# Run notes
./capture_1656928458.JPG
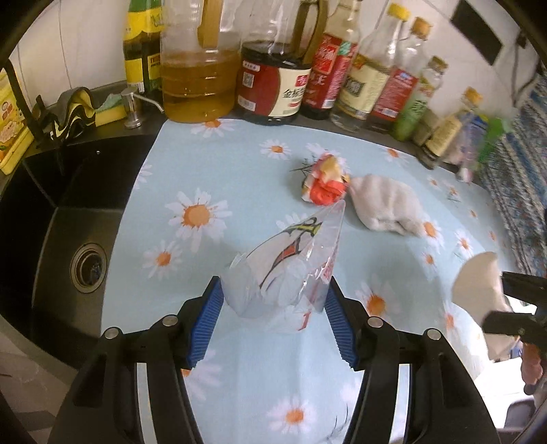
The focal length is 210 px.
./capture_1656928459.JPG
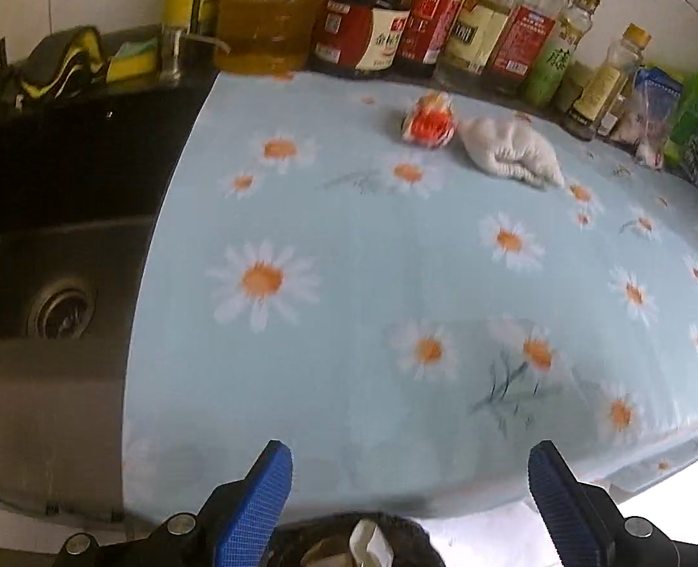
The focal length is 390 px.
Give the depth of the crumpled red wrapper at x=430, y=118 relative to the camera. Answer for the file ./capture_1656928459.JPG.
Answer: 31.5 centimetres from the camera.
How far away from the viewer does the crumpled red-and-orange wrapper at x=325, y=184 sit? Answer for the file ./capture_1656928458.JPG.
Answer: The depth is 19.2 centimetres.
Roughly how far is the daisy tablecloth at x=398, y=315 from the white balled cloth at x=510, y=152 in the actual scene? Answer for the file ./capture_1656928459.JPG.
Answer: ~19.8 centimetres
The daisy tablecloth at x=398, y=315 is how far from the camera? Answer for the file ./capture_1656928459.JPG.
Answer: Roughly 22.5 centimetres.
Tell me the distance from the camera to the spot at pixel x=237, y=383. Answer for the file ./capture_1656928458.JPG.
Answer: Roughly 13.0 centimetres.
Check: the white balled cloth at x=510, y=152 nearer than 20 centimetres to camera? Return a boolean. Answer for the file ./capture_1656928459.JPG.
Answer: False
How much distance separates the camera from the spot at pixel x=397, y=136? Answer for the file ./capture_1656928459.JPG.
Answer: Roughly 34.9 centimetres from the viewpoint.
